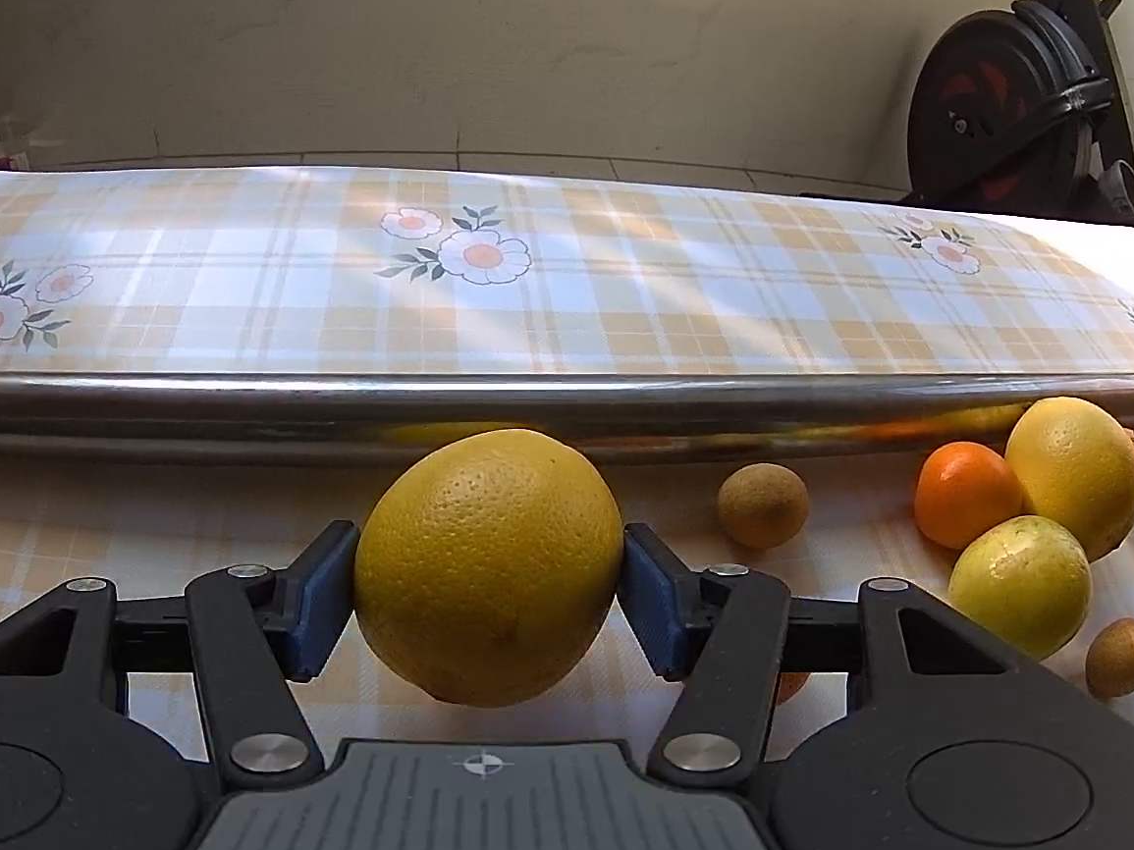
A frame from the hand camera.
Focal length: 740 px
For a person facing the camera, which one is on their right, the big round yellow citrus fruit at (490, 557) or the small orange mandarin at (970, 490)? the big round yellow citrus fruit
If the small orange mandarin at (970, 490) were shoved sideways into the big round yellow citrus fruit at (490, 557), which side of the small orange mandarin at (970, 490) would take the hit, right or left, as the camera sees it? left
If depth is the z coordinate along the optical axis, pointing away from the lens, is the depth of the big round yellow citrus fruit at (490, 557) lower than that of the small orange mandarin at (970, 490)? yes
